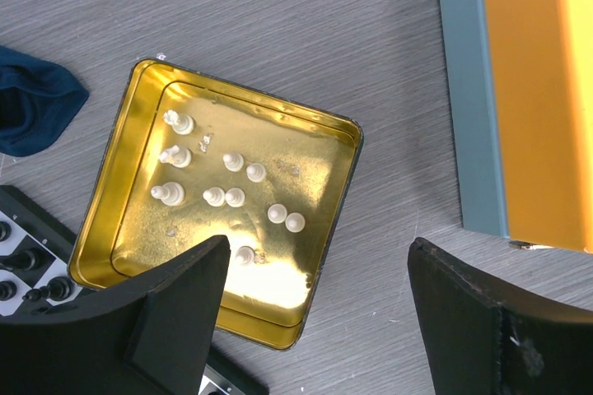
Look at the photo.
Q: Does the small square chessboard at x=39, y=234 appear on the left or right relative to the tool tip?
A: Left
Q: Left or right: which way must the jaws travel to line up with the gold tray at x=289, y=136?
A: Left
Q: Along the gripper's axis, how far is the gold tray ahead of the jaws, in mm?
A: Around 151 mm
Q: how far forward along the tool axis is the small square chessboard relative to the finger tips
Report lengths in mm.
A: Around 81 mm
